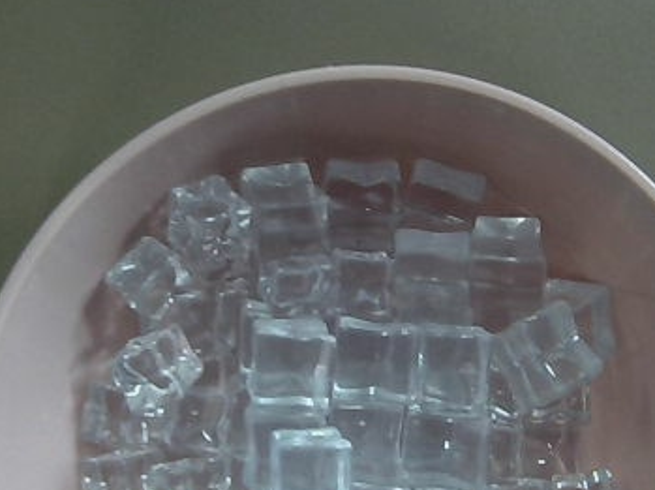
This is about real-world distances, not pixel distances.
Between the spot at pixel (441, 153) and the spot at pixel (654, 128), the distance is 10 centimetres.
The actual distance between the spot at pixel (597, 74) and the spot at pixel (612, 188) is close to 10 centimetres.
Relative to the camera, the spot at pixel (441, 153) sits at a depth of 26 centimetres.
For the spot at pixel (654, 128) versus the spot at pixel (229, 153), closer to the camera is the spot at pixel (229, 153).
